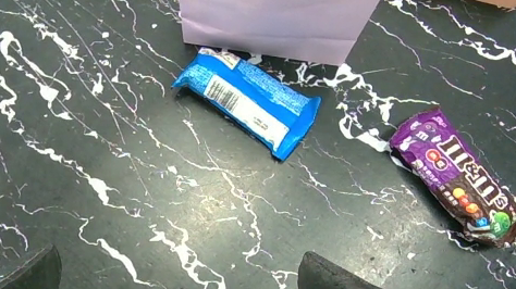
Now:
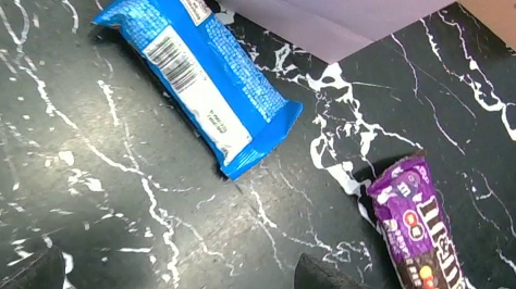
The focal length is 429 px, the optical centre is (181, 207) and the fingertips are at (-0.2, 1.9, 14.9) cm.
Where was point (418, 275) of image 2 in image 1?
[453, 196]
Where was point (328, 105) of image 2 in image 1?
[346, 94]
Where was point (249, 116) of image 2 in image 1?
[283, 114]
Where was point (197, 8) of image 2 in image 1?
[230, 59]
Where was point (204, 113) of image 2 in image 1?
[251, 120]
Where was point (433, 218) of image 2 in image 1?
[456, 151]
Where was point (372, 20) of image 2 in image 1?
[342, 28]
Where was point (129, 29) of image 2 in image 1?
[192, 84]
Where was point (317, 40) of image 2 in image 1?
[320, 53]
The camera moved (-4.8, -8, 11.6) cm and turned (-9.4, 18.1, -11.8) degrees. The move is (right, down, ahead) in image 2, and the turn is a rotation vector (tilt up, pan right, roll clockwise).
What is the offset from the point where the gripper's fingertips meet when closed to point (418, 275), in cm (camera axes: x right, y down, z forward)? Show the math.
Same point in image 1: (453, 196)
Lens distortion: small
With the camera's turn undone = (453, 196) rotated by (9.4, -18.1, 11.8) degrees = (296, 167)
Disparity in x = 296 − 418 = -122 px
Pixels from centre = 296 − 181 = 115 px
Depth = (focal length × move right − pixels from centre × move ahead) ÷ disparity = (429 × (-4.8) − 115 × 11.6) ÷ (-122) = (-2059.2 − 1334) ÷ (-122) = -3393.2 ÷ (-122) = 27.8 cm
Right of the camera ≈ 15.6 cm
Down from the camera ≈ 4.5 cm
Offset = (right, down, depth) − fingertips = (15.6, 4.5, 27.8) − (-0.2, 1.9, 14.9) = (15.8, 2.6, 12.9) cm
Between the fingers? no
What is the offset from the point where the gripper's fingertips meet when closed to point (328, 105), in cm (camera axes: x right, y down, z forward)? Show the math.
Same point in image 1: (346, 94)
Lens distortion: small
With the camera's turn undone = (346, 94) rotated by (9.4, -18.1, 11.8) degrees = (234, 49)
Disparity in x = 234 − 328 = -94 px
Pixels from centre = 234 − 181 = 53 px
Depth = (focal length × move right − pixels from centre × move ahead) ÷ disparity = (429 × (-4.8) − 53 × 11.6) ÷ (-94) = (-2059.2 − 614.8) ÷ (-94) = -2674 ÷ (-94) = 28.4 cm
Right of the camera = (x − centre x) × depth ÷ focal length = (328 − 181) × 28.4 ÷ 429 = 9.7 cm
Down from the camera = (y − centre y) × depth ÷ focal length = (105 − 207) × 28.4 ÷ 429 = -6.8 cm
Offset = (right, down, depth) − fingertips = (9.7, -6.8, 28.4) − (-0.2, 1.9, 14.9) = (9.9, -8.7, 13.5) cm
Between the fingers? no
